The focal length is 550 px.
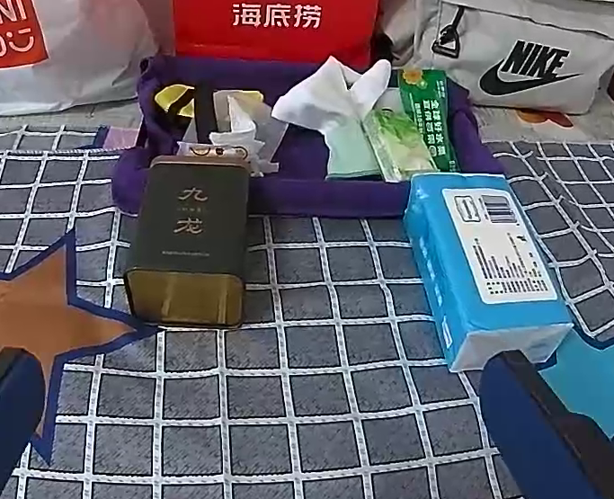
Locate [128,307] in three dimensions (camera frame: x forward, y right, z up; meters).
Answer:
(0.394, -0.132, -0.044)

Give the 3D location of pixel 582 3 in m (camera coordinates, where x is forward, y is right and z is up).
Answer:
(0.591, 0.359, 0.302)

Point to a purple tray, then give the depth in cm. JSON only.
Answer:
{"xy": [316, 195], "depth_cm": 46.5}

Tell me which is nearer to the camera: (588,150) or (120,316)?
(120,316)

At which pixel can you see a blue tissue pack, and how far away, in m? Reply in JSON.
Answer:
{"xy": [488, 264], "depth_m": 0.387}

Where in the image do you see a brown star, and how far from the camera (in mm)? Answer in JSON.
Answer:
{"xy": [12, 323], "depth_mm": 365}

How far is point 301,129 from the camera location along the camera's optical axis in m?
0.566

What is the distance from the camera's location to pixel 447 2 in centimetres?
58.3

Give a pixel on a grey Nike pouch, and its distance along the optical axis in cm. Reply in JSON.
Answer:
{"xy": [515, 44], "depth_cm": 59.4}

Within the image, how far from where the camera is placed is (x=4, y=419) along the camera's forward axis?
0.089 m

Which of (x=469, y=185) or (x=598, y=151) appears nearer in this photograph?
(x=469, y=185)

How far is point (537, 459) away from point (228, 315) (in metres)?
0.310

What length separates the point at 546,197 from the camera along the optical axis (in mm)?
537

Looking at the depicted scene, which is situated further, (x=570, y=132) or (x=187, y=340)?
(x=570, y=132)

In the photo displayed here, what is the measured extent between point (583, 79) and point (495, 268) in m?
0.407

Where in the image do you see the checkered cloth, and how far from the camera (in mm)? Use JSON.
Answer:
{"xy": [272, 431], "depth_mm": 343}

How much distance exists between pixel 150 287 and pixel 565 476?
12.45 inches

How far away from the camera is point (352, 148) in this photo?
0.514 metres

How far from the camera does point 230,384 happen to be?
1.192 ft

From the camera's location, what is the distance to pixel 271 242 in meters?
0.458

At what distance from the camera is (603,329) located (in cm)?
42.1

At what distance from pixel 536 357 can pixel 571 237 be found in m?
0.161

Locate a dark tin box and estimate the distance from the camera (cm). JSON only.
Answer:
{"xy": [189, 242], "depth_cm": 36.4}
